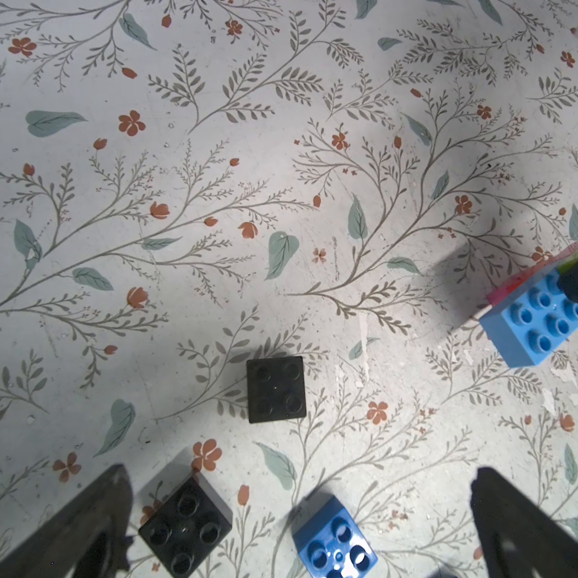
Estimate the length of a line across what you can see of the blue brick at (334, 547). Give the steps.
True span ≈ 3.1 cm
Opposite edges: (306, 567), (359, 531)
Apparent span = √((359 − 306)² + (567 − 531)²) = 64 px
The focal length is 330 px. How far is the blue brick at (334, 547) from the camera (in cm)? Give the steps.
Distance from the camera = focal length × true span ÷ apparent span = 330 × 3.1 ÷ 64 = 16.0 cm
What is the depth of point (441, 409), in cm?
21.9
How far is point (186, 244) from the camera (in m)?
0.208
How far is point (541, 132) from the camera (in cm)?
29.5
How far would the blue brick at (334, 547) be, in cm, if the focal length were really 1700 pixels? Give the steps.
Distance from the camera = focal length × true span ÷ apparent span = 1700 × 3.1 ÷ 64 = 82.3 cm
